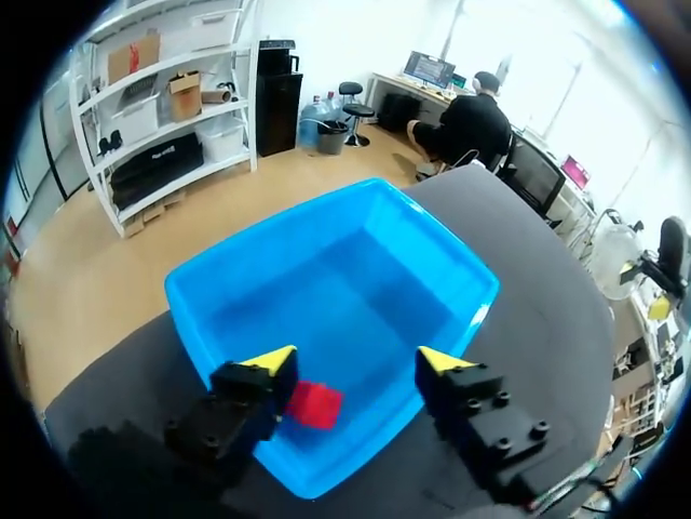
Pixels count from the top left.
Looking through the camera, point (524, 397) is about 182 millimeters away.
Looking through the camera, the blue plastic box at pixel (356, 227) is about 260 millimeters away.
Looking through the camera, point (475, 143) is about 1279 millimeters away.
